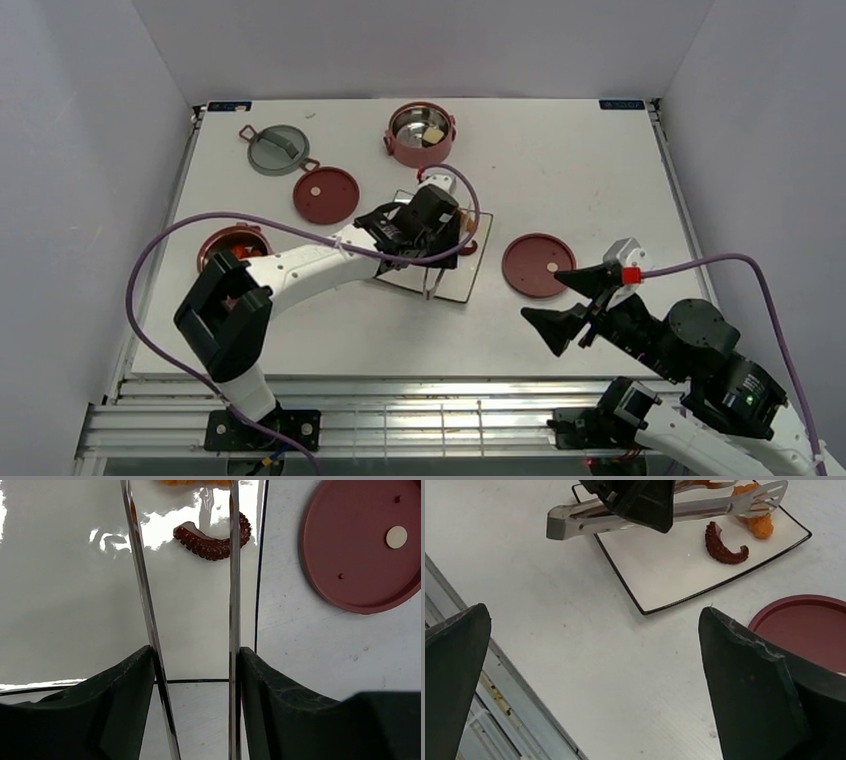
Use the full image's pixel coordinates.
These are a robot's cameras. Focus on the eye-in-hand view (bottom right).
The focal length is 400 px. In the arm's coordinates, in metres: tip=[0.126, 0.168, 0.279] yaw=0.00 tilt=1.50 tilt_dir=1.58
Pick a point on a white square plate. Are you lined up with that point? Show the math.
White square plate: pixel (661, 566)
Where the gripper would land if it went straight down: (639, 755)
Offset right in the picture ≈ 0.032 m
Offset up in the picture ≈ 0.201 m
Picture right, in the arm's axes = (cos(yaw), sin(yaw)) = (cos(0.00), sin(0.00)) = (1.000, 0.000)
Picture up, in the arm's axes = (-sin(yaw), cos(yaw)) = (0.000, 1.000)
Move = offset right * picture right + offset up * picture up = 0.032 * (1.000, 0.000) + 0.201 * (0.000, 1.000) = (0.032, 0.201) m
Goal = tip + move = (0.126, 0.168) + (0.032, 0.201) = (0.158, 0.369) m
Distance to move = sqrt(0.032^2 + 0.201^2) = 0.204 m
Lined up (within 0.02 m)? 0.204 >= 0.02, so no
